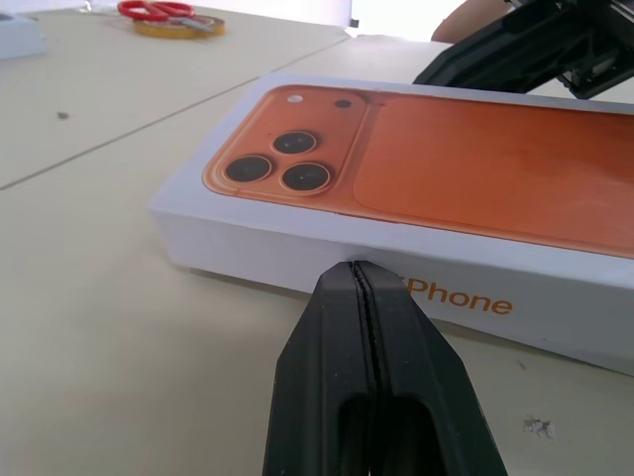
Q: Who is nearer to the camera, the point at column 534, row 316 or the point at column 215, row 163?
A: point at column 534, row 316
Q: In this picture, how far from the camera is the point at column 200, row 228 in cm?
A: 11.2
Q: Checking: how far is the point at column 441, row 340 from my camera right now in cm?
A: 6.7
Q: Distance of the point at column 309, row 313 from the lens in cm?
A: 7.5
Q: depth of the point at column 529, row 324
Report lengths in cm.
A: 10.3
